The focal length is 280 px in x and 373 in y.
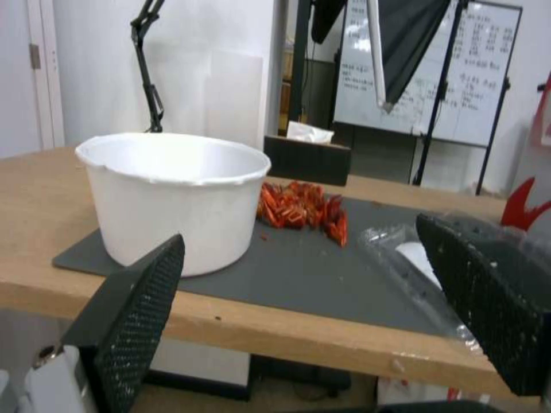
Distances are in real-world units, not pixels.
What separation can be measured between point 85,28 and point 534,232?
120.6 cm

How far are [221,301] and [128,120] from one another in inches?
31.23

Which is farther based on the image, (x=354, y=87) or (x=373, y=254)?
(x=354, y=87)

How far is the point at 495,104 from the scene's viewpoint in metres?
2.417

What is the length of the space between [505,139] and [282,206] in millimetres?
3062

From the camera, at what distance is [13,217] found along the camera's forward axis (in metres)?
0.377

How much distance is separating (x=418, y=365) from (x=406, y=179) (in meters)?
2.840

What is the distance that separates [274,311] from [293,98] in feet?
2.604

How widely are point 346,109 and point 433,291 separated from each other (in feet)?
7.547

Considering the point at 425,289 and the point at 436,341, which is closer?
the point at 436,341

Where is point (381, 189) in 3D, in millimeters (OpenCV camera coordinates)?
(295, -41, 778)

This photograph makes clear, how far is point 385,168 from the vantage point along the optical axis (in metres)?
2.808

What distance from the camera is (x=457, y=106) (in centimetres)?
242.8

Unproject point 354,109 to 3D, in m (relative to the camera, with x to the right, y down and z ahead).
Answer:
(0.698, -0.664, 2.468)

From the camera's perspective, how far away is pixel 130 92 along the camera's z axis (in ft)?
2.868

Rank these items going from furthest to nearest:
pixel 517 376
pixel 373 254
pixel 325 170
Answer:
pixel 325 170
pixel 373 254
pixel 517 376

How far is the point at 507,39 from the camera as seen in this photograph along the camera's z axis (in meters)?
2.291

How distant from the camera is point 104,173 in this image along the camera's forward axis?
0.265 m

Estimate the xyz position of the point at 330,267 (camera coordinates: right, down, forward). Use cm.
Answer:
(7.3, 5.8, 37.0)

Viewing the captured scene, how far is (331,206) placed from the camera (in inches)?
19.20

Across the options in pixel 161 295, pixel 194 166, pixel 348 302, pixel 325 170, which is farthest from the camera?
pixel 325 170

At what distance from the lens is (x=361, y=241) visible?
0.424m
